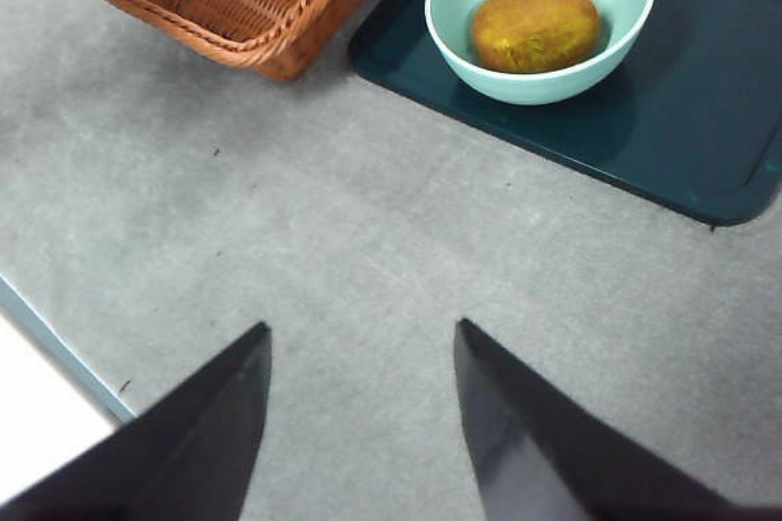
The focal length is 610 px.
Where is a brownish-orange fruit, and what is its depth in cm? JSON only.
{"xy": [536, 25], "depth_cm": 33.8}
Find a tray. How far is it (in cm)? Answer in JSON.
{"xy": [687, 129], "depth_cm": 33.3}
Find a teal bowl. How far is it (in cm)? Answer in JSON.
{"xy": [464, 30], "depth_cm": 37.3}
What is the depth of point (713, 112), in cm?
33.3
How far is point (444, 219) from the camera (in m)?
0.35
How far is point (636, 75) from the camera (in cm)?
35.8
